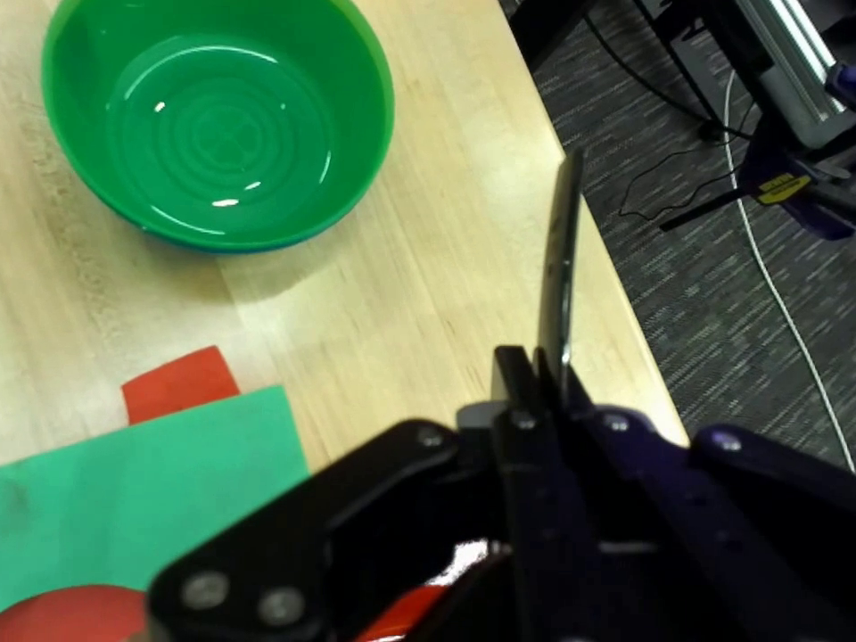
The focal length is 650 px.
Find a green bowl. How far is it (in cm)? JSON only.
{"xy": [219, 99], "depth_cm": 27.7}
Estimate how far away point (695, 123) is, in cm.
172.2
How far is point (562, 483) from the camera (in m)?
0.100
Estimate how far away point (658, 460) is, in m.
0.112
